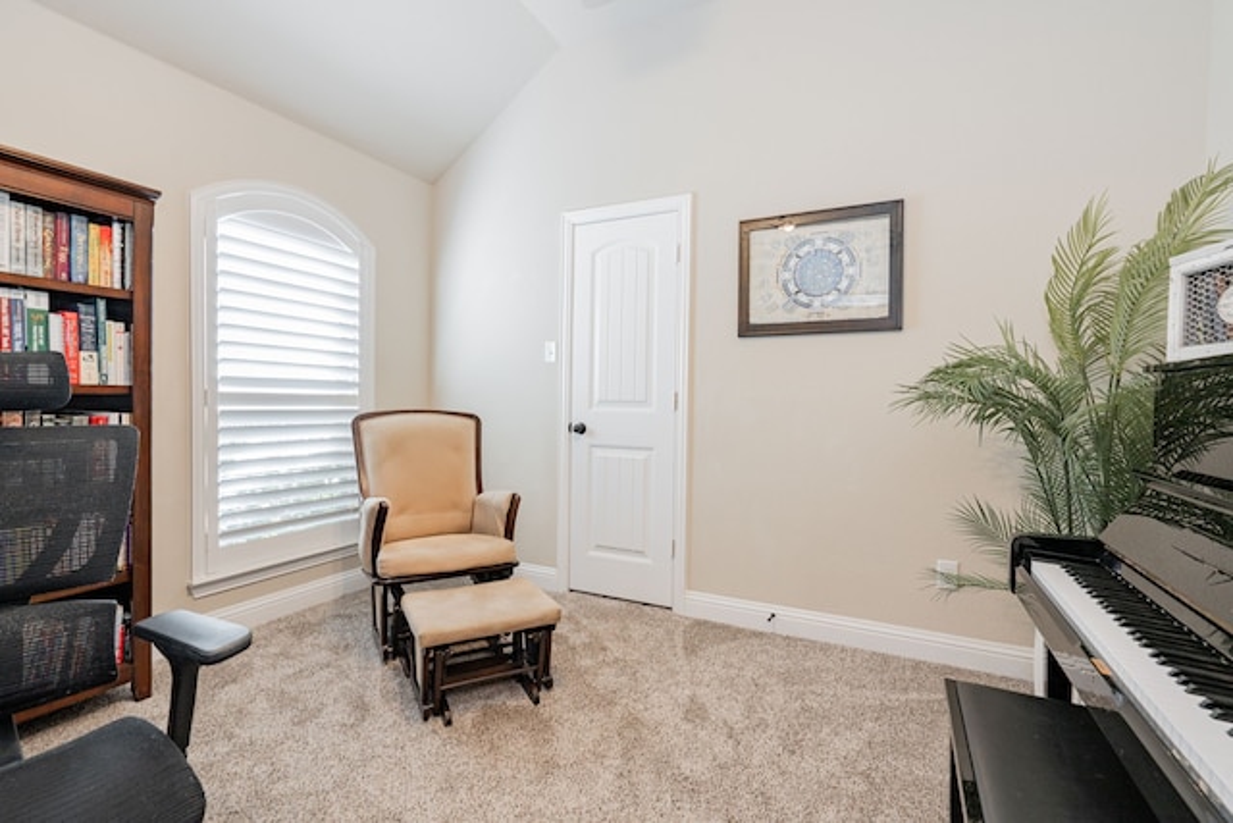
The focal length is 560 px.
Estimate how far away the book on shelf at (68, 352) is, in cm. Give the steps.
Opposite edges: (66, 310), (78, 384)
Real size ≈ 25.0 cm
Size in the image = sqrt((78 - 66)^2 + (384 - 310)^2) = 75 px
Depth = focal length * real size / size in the image = 560 * 25.0 / 75 = 186.7 cm
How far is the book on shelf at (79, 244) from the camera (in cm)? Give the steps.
Opposite edges: (79, 215), (78, 283)
Real size ≈ 23.1 cm
Size in the image = sqrt((79 - 78)^2 + (283 - 215)^2) = 68 px
Depth = focal length * real size / size in the image = 560 * 23.1 / 68 = 190.2 cm
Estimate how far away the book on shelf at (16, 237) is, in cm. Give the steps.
Opposite edges: (16, 201), (16, 273)
Real size ≈ 22.7 cm
Size in the image = 273 - 201 = 72 px
Depth = focal length * real size / size in the image = 560 * 22.7 / 72 = 176.6 cm
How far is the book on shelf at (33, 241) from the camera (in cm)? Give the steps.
Opposite edges: (34, 206), (34, 276)
Real size ≈ 22.5 cm
Size in the image = 276 - 206 = 70 px
Depth = focal length * real size / size in the image = 560 * 22.5 / 70 = 180.0 cm
